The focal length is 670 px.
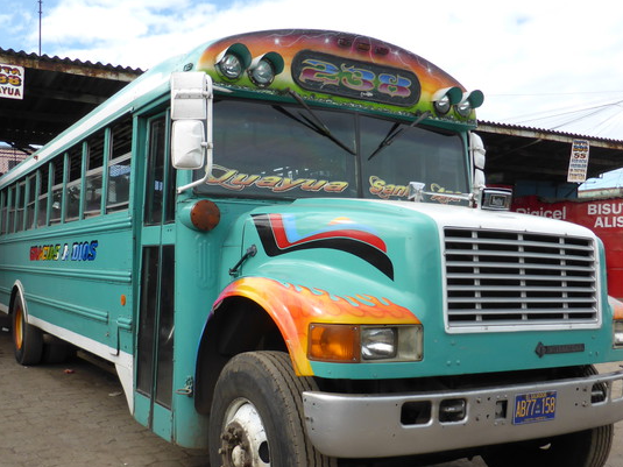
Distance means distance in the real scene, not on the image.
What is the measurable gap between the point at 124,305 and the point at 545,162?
14.4 m

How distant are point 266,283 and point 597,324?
5.33 feet

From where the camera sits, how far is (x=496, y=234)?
3021 millimetres

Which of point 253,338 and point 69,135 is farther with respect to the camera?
point 69,135

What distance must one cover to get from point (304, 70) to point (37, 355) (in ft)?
18.2

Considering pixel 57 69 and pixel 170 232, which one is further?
pixel 57 69

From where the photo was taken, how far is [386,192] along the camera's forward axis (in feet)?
13.1

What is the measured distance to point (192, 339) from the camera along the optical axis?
3618 millimetres

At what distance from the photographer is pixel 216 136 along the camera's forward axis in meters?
3.69

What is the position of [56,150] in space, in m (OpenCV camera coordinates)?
(-2.53, -0.82, 6.59)

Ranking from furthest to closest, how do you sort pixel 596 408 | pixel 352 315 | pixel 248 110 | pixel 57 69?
pixel 57 69 > pixel 248 110 > pixel 596 408 > pixel 352 315

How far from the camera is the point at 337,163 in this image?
155 inches

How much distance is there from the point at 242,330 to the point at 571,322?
1580mm

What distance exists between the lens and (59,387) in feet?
21.9

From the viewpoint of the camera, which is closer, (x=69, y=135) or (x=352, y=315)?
(x=352, y=315)

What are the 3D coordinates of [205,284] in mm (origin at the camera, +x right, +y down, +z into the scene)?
(-578, 280, 3622)

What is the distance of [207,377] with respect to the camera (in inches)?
140

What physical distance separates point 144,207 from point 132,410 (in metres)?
1.31

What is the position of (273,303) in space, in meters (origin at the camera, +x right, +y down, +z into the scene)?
(-0.17, 0.30, 2.89)

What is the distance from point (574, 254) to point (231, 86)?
1973 mm

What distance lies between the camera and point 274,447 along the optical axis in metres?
2.76

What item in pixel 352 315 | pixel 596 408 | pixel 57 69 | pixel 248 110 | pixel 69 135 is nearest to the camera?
pixel 352 315

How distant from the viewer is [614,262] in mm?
17513
